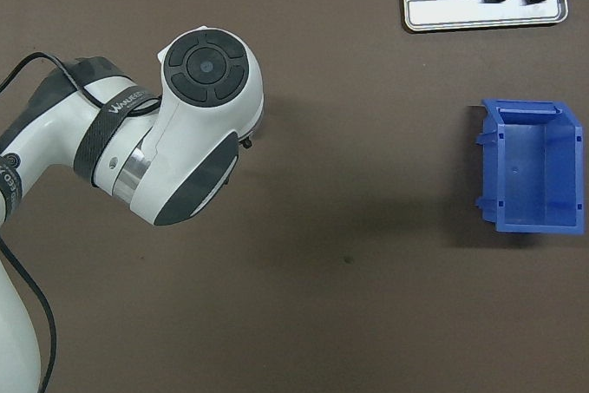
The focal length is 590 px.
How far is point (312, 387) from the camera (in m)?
0.817
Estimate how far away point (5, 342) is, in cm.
37.5
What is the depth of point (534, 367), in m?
0.820
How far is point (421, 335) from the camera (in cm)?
82.8
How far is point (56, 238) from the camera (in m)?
0.840
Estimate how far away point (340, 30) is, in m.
0.867
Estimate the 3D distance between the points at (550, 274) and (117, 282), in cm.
61.0
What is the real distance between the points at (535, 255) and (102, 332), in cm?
61.8
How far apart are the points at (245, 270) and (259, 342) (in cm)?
10.0
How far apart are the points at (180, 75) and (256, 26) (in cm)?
41.4
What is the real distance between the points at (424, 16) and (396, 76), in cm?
10.0
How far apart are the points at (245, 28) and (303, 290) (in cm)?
38.4
